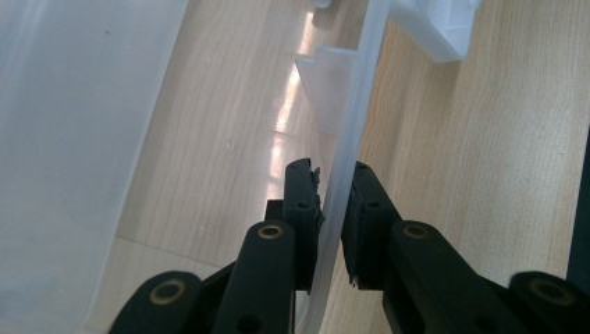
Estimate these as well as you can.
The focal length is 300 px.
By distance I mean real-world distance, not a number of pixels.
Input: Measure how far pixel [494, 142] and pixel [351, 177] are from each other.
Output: 12.1 cm
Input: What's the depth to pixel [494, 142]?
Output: 16.2 cm
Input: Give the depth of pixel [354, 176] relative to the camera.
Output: 9.1 cm
